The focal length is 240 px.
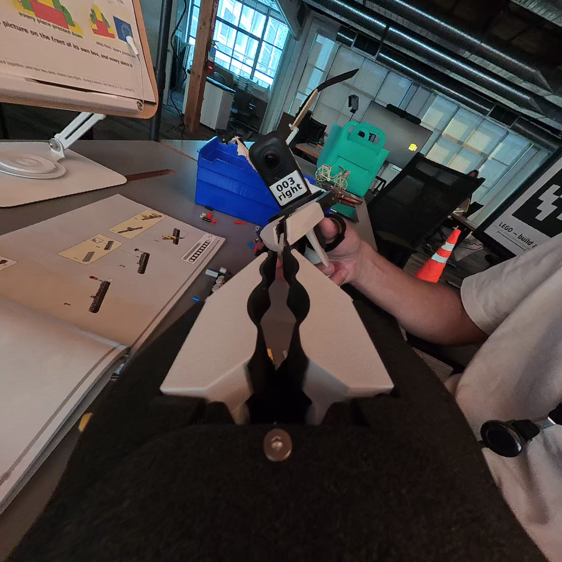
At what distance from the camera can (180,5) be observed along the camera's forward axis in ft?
13.944

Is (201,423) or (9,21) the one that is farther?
(9,21)

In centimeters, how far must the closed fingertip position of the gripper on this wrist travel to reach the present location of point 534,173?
85.5

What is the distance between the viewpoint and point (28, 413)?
14.3 cm

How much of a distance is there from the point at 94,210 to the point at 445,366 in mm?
697

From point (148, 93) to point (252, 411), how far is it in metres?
0.513

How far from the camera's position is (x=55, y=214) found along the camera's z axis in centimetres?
31.0

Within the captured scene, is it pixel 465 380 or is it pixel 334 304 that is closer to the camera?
pixel 334 304

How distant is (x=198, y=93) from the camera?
3664mm

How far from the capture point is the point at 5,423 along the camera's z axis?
13.8cm

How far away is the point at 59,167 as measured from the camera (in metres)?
0.382

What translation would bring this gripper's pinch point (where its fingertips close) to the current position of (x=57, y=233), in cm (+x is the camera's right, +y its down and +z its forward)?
(-26.9, -4.3, 13.1)

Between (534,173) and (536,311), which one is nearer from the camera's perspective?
(536,311)

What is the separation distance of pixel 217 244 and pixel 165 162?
14.69 inches

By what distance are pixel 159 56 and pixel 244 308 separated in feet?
2.703

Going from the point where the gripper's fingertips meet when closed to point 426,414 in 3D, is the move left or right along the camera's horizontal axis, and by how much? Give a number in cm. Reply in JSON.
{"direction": "right", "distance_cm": 3.7}

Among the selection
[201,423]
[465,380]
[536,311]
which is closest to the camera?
[201,423]

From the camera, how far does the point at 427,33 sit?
3.752m

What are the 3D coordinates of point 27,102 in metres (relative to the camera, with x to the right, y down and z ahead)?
(-0.275, -0.194, 0.256)

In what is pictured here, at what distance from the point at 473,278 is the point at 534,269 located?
84mm

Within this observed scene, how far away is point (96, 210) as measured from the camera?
34.7 centimetres

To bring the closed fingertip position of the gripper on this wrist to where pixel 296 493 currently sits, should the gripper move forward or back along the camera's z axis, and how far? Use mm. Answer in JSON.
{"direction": "back", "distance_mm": 110}

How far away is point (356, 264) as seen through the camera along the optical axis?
331 millimetres

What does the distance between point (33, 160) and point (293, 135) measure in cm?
138.7

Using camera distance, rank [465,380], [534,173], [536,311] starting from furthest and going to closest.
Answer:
[534,173]
[465,380]
[536,311]

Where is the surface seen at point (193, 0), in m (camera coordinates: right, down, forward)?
(-1.590, -5.112, 4.292)

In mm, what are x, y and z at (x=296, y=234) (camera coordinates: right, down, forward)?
(11, -34, 170)
